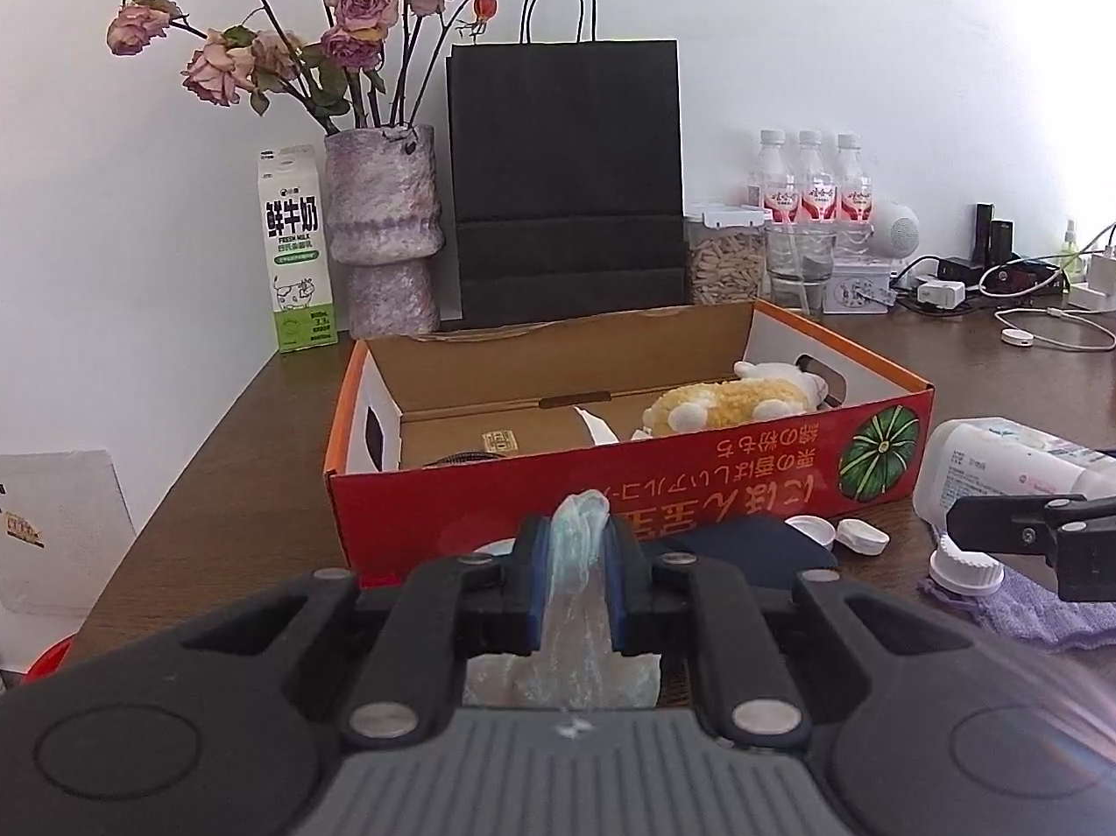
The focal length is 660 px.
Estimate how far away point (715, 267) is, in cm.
75.9
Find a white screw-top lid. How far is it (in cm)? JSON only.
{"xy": [969, 571], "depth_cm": 26.0}
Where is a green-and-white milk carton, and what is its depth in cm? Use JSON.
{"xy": [296, 256], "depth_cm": 68.4}
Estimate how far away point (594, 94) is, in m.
0.68
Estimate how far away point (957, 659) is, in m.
0.06
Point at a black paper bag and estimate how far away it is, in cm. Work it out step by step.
Position in the image: (566, 177)
Opposite edges: (452, 151), (679, 138)
Size in the image = √((679 − 452)² + (151 − 138)²) = 227 px
Real size ≈ 25.0 cm
Depth = focal length × real size ÷ size in the image = 660 × 25.0 ÷ 227 = 72.7 cm
